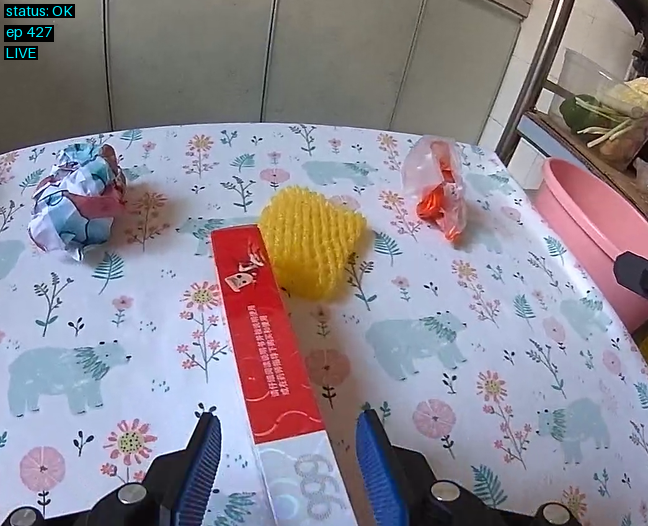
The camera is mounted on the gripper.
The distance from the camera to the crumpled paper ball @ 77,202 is 17.5 cm.
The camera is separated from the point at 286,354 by 13.1 cm.
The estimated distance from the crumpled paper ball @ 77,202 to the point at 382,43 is 99.4 cm.
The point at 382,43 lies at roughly 92.6 cm from the camera.
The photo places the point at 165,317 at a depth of 17.9 cm.
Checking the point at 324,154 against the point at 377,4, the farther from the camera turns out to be the point at 377,4.
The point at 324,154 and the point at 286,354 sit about 23.9 cm from each other.
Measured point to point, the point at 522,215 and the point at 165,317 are 32.7 cm apart.
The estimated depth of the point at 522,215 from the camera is 33.9 cm.
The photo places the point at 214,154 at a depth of 30.1 cm.
